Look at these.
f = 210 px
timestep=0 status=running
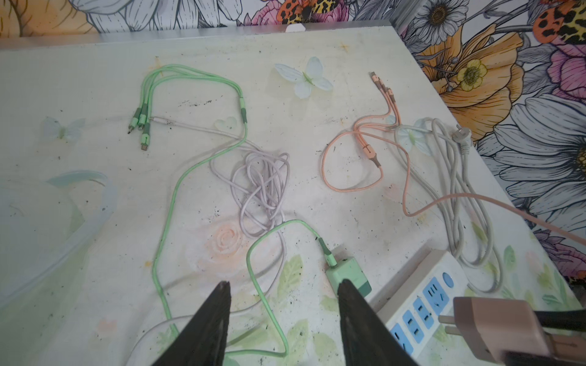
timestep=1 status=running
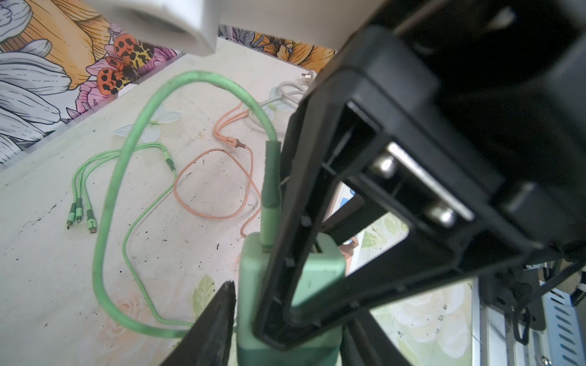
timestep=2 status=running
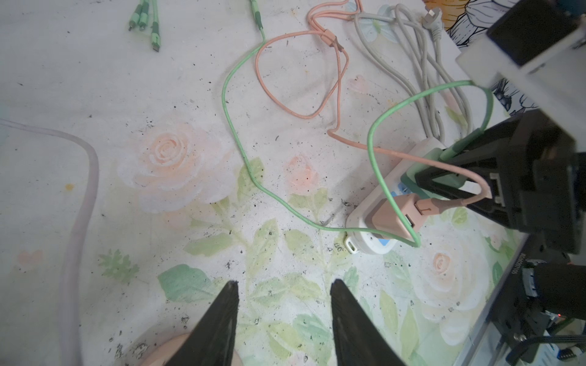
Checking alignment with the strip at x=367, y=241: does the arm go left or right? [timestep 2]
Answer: right
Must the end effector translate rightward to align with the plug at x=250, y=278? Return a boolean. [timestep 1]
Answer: false
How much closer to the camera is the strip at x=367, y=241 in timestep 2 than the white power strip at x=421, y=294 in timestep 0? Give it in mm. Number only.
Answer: 52
